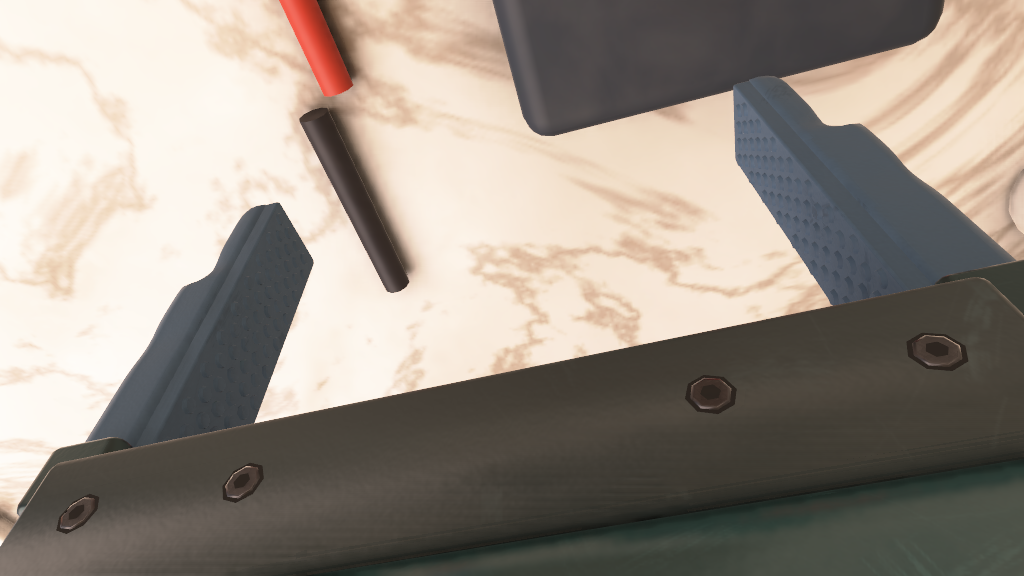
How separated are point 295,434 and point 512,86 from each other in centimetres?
31.1

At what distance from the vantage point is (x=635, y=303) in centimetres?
45.8

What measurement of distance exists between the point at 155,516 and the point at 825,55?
283 millimetres

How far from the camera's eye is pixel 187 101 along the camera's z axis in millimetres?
350

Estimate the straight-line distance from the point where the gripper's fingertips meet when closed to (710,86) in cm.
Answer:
15.5

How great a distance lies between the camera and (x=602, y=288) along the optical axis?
0.448 m

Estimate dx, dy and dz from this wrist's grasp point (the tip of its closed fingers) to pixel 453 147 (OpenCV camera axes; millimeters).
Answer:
(-34, -60, 223)

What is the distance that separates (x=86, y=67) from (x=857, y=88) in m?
0.439

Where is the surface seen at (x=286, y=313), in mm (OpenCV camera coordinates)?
(-53, 6, 143)

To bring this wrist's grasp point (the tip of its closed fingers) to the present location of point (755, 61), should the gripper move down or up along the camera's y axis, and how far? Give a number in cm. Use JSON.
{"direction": "up", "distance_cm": 6.9}

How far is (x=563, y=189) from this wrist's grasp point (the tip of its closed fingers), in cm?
24.9

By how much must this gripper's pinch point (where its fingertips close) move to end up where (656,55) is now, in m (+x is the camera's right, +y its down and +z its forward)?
(0.062, -0.070, 0.102)

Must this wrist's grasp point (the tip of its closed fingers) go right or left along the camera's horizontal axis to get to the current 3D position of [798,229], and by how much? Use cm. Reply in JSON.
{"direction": "right", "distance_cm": 5.6}

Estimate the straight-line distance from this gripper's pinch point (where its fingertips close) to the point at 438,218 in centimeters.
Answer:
26.0

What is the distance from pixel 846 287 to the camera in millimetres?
97

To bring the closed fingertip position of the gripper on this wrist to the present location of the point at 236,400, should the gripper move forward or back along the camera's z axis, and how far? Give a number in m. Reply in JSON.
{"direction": "back", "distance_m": 0.034}

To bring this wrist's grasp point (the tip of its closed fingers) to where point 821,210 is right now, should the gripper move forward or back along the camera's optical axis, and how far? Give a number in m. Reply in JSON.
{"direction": "back", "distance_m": 0.049}

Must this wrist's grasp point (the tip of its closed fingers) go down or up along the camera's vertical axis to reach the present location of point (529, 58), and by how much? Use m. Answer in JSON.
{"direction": "up", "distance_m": 0.069}

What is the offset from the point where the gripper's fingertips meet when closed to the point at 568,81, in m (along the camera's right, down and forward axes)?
(0.026, -0.061, 0.108)

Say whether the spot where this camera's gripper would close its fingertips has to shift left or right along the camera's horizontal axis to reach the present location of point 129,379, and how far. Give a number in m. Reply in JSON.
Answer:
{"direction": "left", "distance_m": 0.067}
